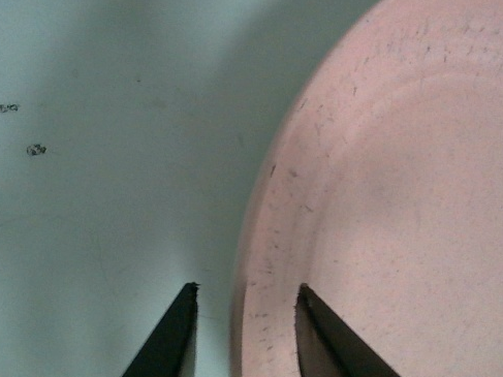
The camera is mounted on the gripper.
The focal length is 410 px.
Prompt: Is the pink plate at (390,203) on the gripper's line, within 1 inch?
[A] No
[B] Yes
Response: A

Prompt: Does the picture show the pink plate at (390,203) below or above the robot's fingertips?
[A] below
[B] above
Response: B

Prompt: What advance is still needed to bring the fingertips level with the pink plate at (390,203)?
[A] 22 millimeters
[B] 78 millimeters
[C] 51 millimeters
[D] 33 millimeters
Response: C

